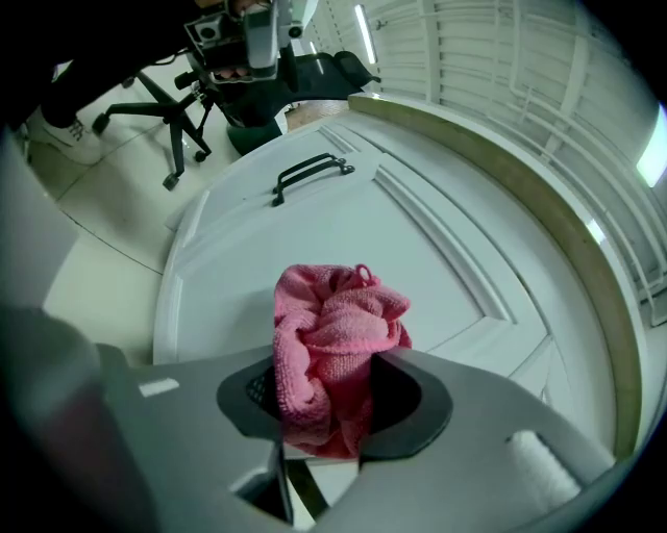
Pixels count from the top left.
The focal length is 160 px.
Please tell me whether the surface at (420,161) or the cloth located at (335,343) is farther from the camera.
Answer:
The surface at (420,161) is further.
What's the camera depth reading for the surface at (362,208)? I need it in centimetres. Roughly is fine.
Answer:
17 cm.
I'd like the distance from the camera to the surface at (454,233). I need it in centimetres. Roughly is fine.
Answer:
12 cm, roughly.
